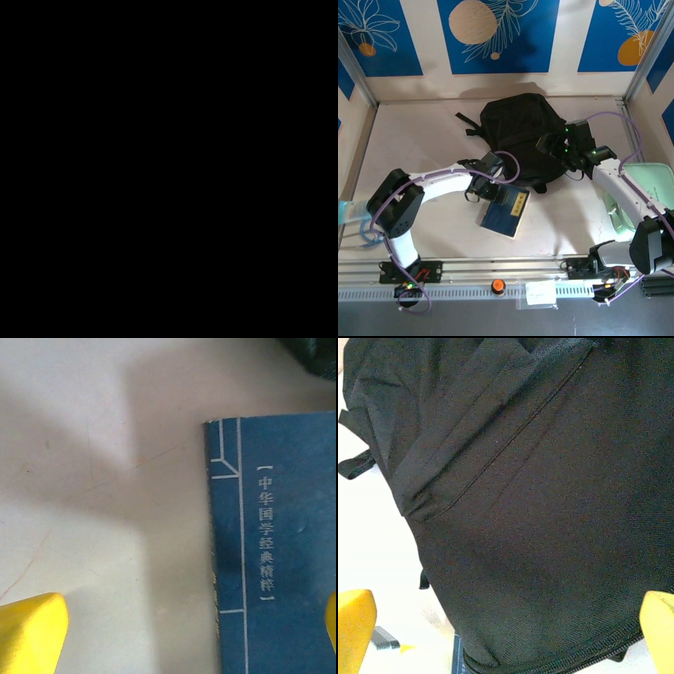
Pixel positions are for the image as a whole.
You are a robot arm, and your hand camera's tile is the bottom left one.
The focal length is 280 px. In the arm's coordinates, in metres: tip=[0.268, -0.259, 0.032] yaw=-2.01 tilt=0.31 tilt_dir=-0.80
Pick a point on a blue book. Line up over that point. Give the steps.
Blue book: at (319, 546)
Going straight down, the gripper lands at: (192, 588)
Error right in the picture ≈ 0.045 m
Error up in the picture ≈ 0.018 m
Picture right, in the arm's axes = (cos(yaw), sin(yaw)) = (cos(-2.01), sin(-2.01)) = (-0.425, -0.905)
Picture up, in the arm's axes = (-sin(yaw), cos(yaw)) = (0.905, -0.425)
Move = error right * picture right + error up * picture up = 0.045 * (-0.425, -0.905) + 0.018 * (0.905, -0.425) = (-0.003, -0.048) m
Target = tip + move = (0.268, -0.259) + (-0.003, -0.048) = (0.265, -0.307) m
Distance to move = sqrt((-0.003)^2 + (-0.048)^2) = 0.048 m
Lined up already (within 0.02 m)? 0.048 >= 0.02, so no
